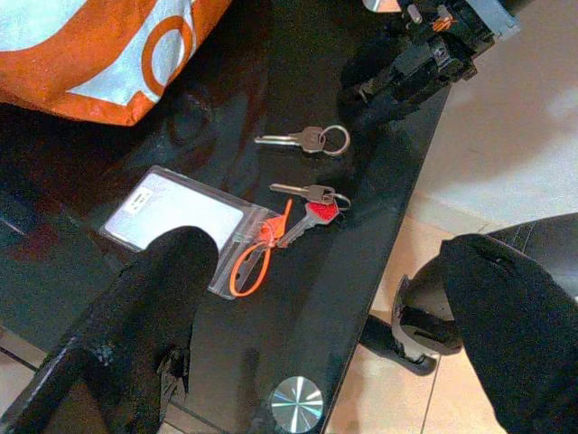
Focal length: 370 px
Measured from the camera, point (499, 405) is 7.5 centimetres away.
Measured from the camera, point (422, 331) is 46.3 centimetres away.
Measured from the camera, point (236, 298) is 23.1 centimetres away.
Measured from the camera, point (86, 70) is 21.6 centimetres away.
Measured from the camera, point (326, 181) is 27.4 centimetres away.
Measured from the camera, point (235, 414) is 20.6 centimetres away.
